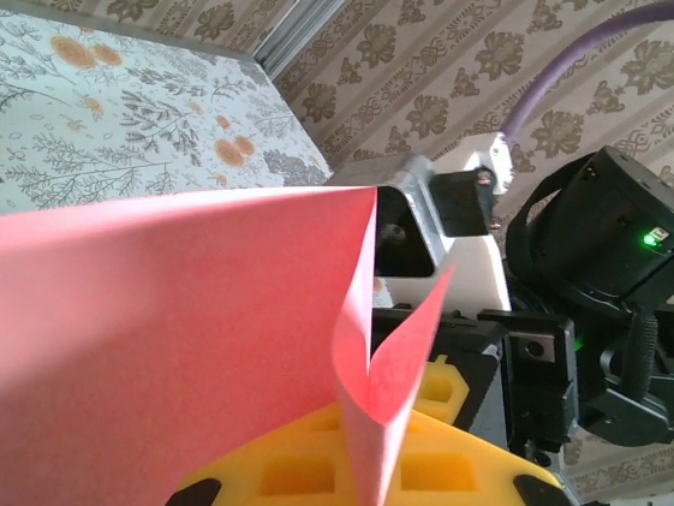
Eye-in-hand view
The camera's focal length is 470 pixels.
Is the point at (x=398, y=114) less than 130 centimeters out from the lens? yes
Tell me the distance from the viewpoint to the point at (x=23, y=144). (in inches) around 15 inches
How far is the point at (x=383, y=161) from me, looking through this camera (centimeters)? around 17 centimeters
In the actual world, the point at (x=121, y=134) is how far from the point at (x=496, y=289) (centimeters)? around 41 centimeters
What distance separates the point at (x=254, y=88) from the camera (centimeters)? around 71 centimeters
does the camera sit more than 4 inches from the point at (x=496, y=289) yes
